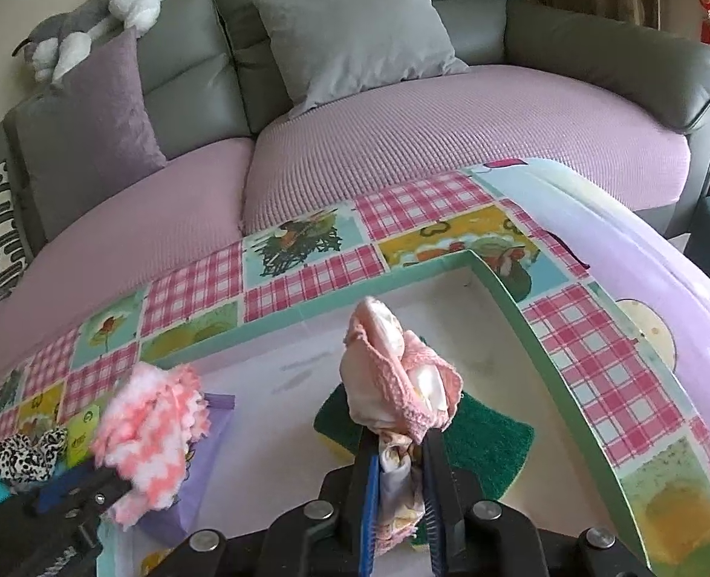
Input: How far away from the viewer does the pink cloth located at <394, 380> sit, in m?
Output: About 0.101 m.
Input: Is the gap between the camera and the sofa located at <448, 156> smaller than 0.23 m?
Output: Nope.
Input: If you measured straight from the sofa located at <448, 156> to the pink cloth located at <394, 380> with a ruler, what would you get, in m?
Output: About 0.403 m.
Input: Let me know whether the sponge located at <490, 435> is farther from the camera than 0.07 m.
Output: Yep.
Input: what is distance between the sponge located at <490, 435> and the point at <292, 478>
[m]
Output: About 0.112 m.
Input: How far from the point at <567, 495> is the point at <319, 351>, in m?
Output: About 0.175 m.
